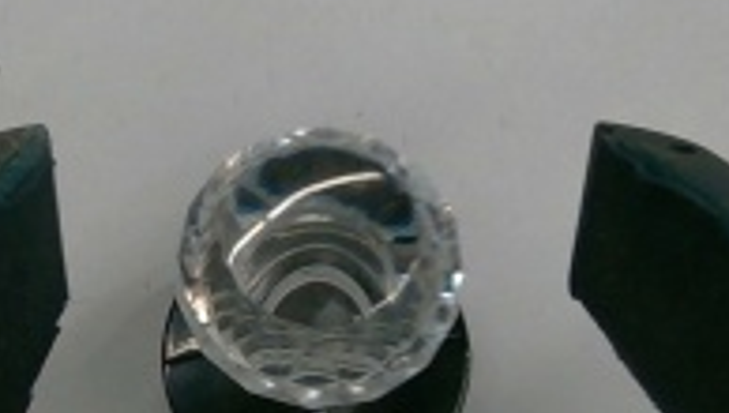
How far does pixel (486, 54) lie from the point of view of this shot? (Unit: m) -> 0.192 m.
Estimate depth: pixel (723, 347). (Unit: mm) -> 87 mm.
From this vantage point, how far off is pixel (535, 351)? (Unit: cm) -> 16.4 cm.
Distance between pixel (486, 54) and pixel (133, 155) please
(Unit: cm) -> 8.4 cm.
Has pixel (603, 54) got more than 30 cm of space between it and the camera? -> No.
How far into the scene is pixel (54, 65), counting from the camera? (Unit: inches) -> 7.3 in.
